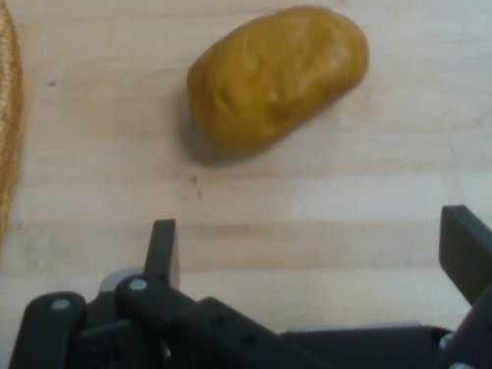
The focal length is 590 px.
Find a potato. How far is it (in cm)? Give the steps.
Location: (277, 76)
Edges: (196, 127), (350, 20)
Apparent span = sqrt((350 - 196)^2 + (127 - 20)^2) = 188 px
Physical span: about 8.9 cm
Distance = focal length * physical span / apparent span = 590 * 8.9 / 188 = 27.9 cm
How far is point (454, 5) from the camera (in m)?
0.33
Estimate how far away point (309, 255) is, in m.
0.30
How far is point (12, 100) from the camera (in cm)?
25.9
